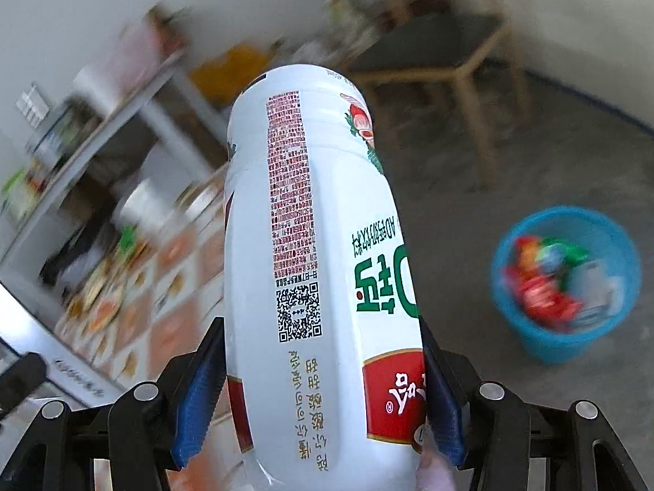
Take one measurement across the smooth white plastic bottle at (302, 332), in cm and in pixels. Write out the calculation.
Actual size ≈ 5.1 cm
Edges: (225, 337), (418, 327)
Apparent size = sqrt((418 - 225)^2 + (337 - 327)^2) = 193 px
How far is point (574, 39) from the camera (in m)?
0.74
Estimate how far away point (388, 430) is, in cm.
7.2
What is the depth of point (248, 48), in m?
1.66
